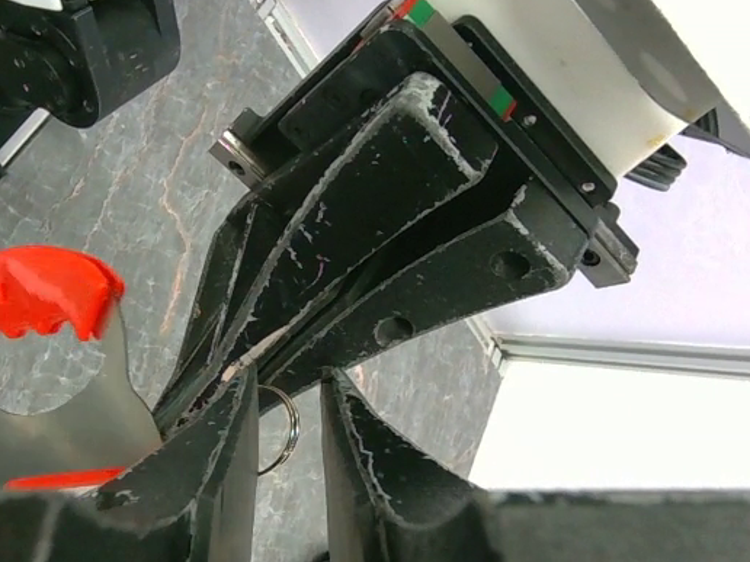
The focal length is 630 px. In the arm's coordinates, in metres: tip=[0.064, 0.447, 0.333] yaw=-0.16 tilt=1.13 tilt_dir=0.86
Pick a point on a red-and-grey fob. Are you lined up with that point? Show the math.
Red-and-grey fob: pixel (39, 379)
Where the gripper would land if lowered straight down: (189, 368)
Offset right in the picture: about 0.088 m, after correcting for the viewing angle (in raw pixels, the point is left of the landing spot)
Offset up in the picture: about -0.033 m
Picture right, in the arm's axes = (cos(yaw), sin(yaw)) = (cos(-0.16), sin(-0.16)) = (0.987, -0.159)
Picture up, in the arm's axes = (-sin(yaw), cos(yaw)) = (0.159, 0.987)
Move = offset right * picture right + offset up * picture up = 0.088 * (0.987, -0.159) + (-0.033) * (0.159, 0.987) = (0.082, -0.047) m
Goal = tip + move = (0.064, 0.447) + (0.082, -0.047) = (0.146, 0.400) m
Distance to move = sqrt(0.082^2 + (-0.047)^2) = 0.095 m
Lined up (within 0.02 m)? 0.095 >= 0.02, so no
